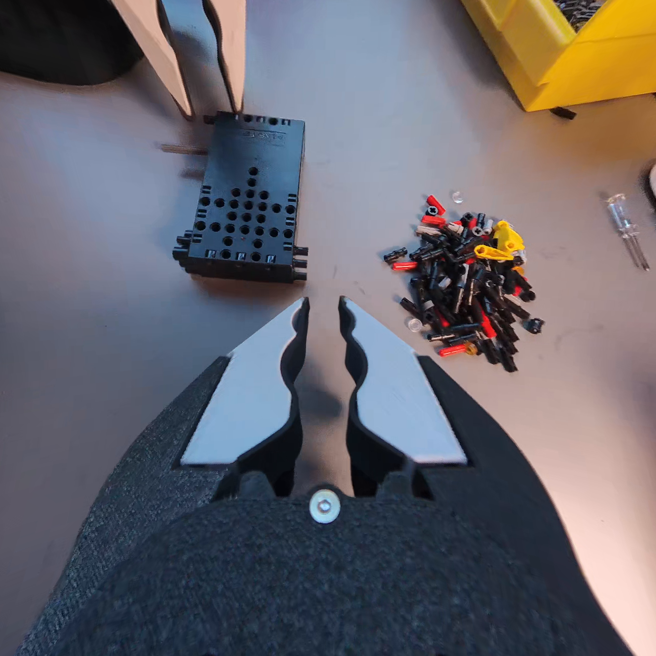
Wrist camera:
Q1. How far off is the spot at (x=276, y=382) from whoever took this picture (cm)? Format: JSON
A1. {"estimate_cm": 8.4}

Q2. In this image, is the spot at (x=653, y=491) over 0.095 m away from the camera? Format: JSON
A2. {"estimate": true}

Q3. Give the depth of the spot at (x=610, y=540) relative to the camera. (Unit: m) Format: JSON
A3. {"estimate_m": 0.148}

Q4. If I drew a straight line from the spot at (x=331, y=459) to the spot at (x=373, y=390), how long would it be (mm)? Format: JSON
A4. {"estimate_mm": 87}

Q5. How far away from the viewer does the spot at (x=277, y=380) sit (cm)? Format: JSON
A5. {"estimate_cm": 8.5}

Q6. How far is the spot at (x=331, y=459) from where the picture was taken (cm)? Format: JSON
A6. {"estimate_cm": 14.9}

